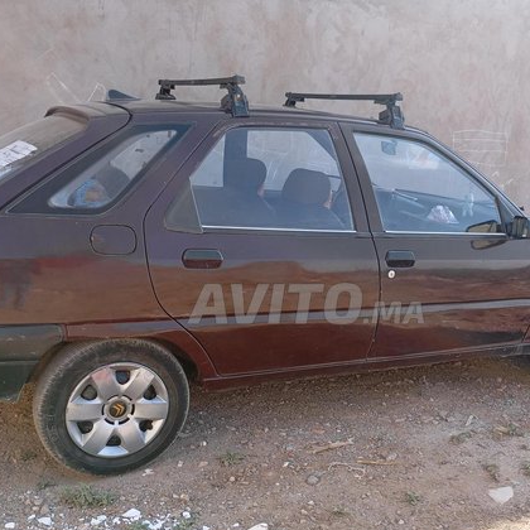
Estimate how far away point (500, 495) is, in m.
3.410
